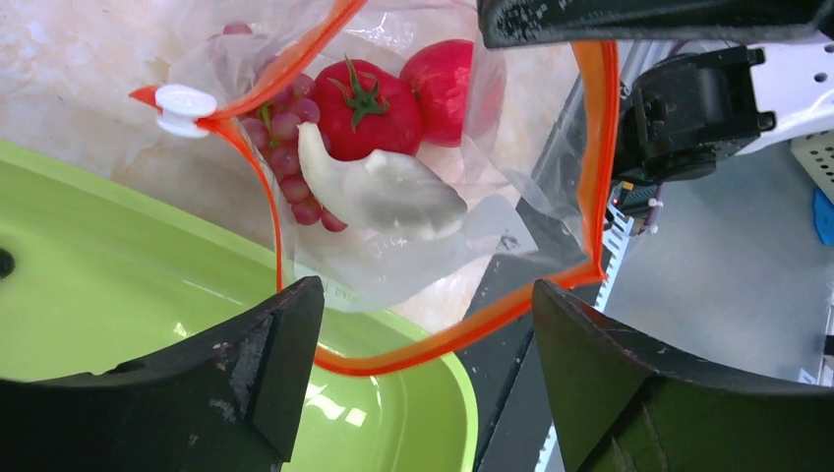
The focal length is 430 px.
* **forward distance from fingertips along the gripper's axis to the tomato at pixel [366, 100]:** 5.9 in.
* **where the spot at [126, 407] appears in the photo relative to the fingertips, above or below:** Below.
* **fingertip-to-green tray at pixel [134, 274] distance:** 8.0 in.
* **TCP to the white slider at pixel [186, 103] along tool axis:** 1.0 in.
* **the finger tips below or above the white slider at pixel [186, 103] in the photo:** Below.
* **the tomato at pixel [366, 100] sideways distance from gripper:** 1.4 in left.
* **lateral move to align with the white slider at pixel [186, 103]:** 2.7 in left.
